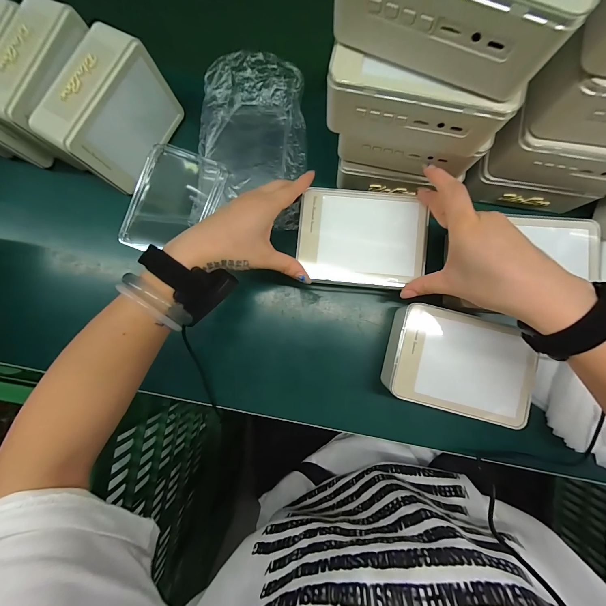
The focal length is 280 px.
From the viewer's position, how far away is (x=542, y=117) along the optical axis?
0.771 feet

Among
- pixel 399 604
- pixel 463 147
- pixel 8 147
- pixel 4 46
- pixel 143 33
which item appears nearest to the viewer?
pixel 399 604

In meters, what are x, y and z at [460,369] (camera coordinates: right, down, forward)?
(0.183, 0.077, 0.322)

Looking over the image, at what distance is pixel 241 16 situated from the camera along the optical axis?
2.181ft

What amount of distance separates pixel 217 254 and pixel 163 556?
0.593m

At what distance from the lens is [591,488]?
54.3 centimetres

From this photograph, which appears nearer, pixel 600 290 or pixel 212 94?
pixel 600 290

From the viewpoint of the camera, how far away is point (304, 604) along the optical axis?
0.174m

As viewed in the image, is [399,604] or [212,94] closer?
[399,604]

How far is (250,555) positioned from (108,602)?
0.357 feet

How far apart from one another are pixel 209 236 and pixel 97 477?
27.9 centimetres

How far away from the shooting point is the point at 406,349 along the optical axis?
0.978 feet

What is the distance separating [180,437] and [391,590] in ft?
1.517

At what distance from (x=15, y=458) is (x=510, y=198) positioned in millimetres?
528

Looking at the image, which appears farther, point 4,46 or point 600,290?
point 4,46

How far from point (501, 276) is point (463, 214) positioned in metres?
0.059

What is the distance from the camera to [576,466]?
1.060 ft

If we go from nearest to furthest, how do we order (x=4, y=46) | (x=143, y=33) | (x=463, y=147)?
(x=463, y=147)
(x=4, y=46)
(x=143, y=33)

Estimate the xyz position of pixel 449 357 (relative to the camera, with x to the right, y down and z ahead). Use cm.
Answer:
(17.3, 6.5, 32.9)

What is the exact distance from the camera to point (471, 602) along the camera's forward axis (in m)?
0.167

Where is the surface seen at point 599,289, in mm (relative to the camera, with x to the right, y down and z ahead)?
(222, -10, 207)

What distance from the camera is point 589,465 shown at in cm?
32.4

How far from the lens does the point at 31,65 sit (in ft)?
0.926
